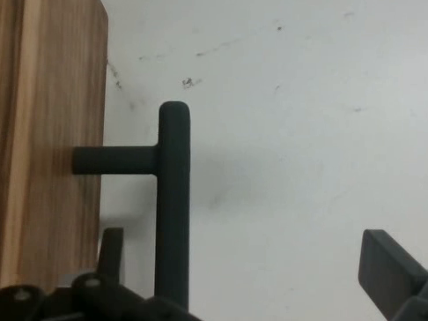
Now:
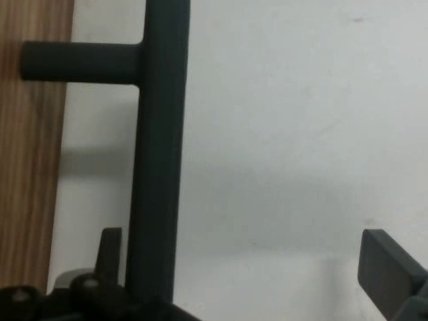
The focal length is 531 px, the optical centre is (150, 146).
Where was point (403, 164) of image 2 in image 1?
[401, 223]
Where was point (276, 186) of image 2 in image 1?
[302, 243]
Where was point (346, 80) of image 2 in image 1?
[351, 158]
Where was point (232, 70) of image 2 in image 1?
[261, 152]
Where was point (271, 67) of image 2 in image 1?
[292, 149]
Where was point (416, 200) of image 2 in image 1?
[414, 251]
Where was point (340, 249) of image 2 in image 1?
[356, 292]
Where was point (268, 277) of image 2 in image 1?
[300, 317]
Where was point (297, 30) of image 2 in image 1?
[310, 119]
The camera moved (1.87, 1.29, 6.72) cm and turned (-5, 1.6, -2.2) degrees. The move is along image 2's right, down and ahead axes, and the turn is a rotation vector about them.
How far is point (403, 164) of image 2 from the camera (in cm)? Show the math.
Match in image 1: (401, 223)
Lens distortion: small
Without the rotation = (401, 223) rotated by (5, -1.6, 2.2) degrees = (379, 185)
Shift in x = 379 - 403 = -24 px
Pixels from centre = 379 - 150 = 229 px
Depth = (focal length * move right - pixels from centre * move ahead) / shift = (531 * 1.87 - 229 * 6.72) / (-24) = (992.97 - 1538.88) / (-24) = -545.91 / (-24) = 22.7 cm
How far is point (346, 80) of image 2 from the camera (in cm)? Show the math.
Match in image 1: (351, 158)
Lens distortion: small
Without the rotation = (351, 158) rotated by (5, -1.6, 2.2) degrees = (335, 119)
Shift in y = 119 - 80 = 39 px
Pixels from centre = 119 - 146 = -27 px
Depth = (focal length * move down - pixels from centre * move ahead) / shift = (531 * 1.29 - (-27) * 6.72) / 39 = (684.99 - (-181.44)) / 39 = 866.43 / 39 = 22.2 cm
